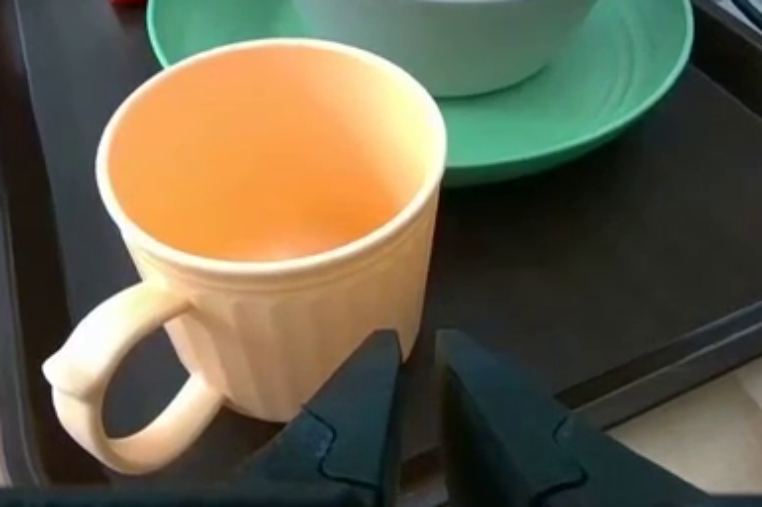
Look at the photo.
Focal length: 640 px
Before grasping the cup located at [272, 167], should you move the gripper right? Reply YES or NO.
NO
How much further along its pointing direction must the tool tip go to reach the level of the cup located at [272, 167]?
approx. 4 inches
